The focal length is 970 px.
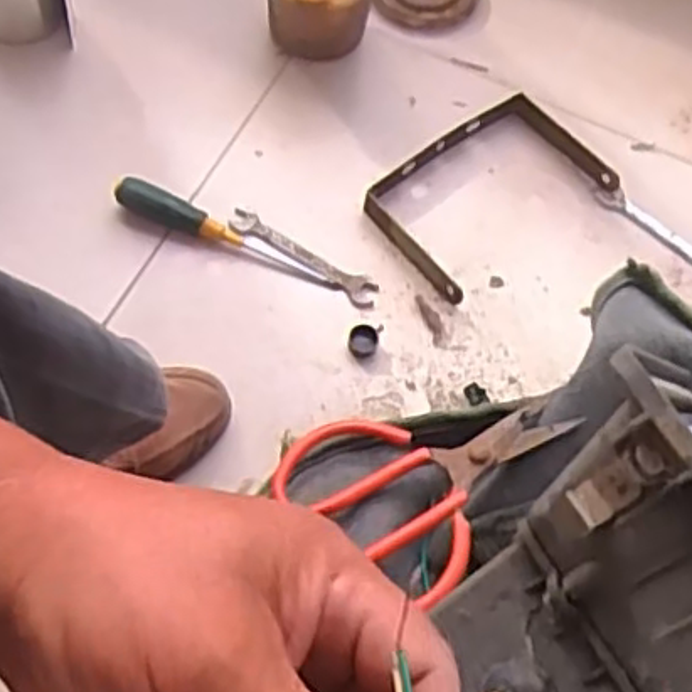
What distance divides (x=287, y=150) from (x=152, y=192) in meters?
0.14

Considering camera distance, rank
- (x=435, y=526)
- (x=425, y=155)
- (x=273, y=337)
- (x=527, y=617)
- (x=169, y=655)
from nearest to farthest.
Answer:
(x=169, y=655) → (x=527, y=617) → (x=435, y=526) → (x=273, y=337) → (x=425, y=155)

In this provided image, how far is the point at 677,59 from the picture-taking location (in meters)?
1.04

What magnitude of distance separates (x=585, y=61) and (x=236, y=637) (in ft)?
3.03

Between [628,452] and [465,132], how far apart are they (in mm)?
656

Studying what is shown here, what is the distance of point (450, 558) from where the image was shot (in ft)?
1.61

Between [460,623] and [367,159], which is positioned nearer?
[460,623]

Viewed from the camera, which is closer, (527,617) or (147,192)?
(527,617)

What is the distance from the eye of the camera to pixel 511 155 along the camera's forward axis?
0.97 m

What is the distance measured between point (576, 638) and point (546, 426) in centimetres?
13.6

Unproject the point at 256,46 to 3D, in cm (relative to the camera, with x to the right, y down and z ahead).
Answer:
(-10.0, -33.8, 105.9)

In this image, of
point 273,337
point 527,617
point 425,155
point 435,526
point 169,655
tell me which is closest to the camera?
point 169,655

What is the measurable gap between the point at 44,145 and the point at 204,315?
0.824 ft

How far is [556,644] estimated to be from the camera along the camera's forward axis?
40.6 cm

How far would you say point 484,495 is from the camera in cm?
51.5

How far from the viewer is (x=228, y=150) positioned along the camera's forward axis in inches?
36.72

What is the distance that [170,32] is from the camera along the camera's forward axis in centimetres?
108.2

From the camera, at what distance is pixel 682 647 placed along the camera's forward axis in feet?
1.22

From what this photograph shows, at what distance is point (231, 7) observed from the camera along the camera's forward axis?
3.484 ft

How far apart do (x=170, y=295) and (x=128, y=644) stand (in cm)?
67.0

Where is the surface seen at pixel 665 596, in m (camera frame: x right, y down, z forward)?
(0.117, 0.091, 0.371)

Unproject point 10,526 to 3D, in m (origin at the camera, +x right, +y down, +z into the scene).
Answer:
(-0.085, 0.045, 0.247)

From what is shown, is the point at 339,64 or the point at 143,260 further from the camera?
the point at 339,64
